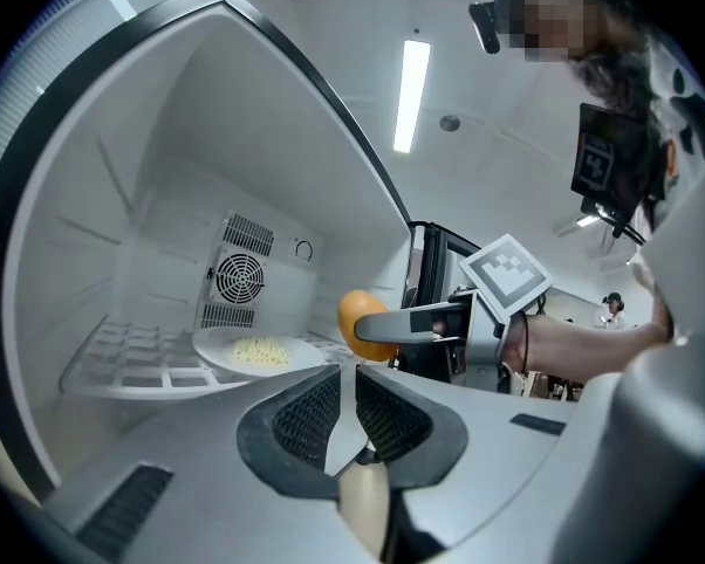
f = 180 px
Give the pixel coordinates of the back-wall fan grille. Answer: (240, 281)
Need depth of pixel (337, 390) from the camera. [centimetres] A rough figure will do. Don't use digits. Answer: ten centimetres
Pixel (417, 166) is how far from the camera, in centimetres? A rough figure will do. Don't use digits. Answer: two hundred twenty centimetres
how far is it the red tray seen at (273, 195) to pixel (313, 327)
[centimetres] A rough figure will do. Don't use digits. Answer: not in the image
